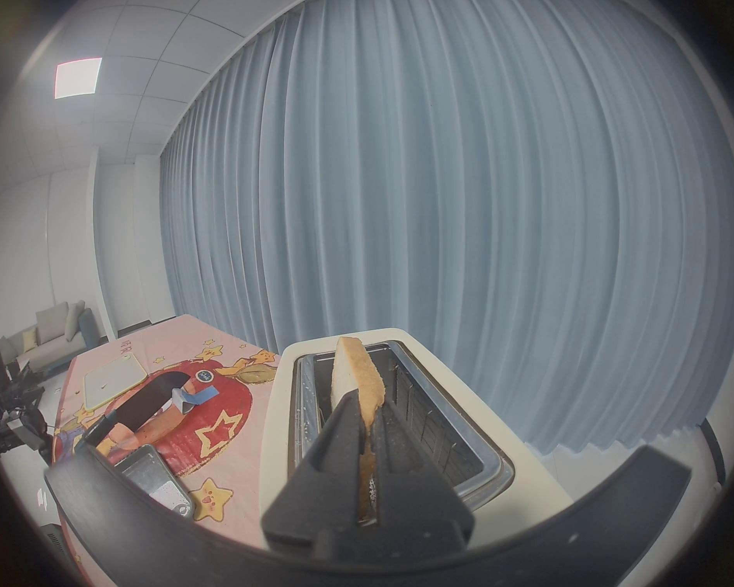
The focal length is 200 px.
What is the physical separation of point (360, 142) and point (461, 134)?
0.391m

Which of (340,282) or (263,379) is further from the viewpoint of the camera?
(340,282)

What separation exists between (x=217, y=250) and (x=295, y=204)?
98.8cm

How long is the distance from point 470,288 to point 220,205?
5.741ft

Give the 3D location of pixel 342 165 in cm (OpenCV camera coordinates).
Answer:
(-10.6, -55.3, 78.2)

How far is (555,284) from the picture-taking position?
0.551 m

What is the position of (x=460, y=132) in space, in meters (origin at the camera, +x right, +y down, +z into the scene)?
(0.318, -0.549, 0.534)

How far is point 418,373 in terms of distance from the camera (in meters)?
0.141

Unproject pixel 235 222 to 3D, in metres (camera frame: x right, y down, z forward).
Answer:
(-0.905, -0.486, 1.197)

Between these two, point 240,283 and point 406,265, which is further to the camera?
point 240,283

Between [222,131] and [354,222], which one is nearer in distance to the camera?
[354,222]

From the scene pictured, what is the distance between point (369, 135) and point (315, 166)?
283mm

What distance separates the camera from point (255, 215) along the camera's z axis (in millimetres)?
1046

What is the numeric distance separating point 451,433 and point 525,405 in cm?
99.3

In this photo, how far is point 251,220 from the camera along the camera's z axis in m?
1.087

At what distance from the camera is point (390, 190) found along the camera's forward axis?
0.729 m

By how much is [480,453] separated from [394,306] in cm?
76.9

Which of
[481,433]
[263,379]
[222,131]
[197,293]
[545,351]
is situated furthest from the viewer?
[197,293]

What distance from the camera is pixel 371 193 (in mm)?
752

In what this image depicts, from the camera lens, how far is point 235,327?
1.543m

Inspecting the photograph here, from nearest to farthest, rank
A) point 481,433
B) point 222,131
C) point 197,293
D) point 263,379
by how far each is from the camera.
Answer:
point 481,433 < point 263,379 < point 222,131 < point 197,293

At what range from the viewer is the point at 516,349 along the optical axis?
67.1 centimetres

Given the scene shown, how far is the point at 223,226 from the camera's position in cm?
130.5
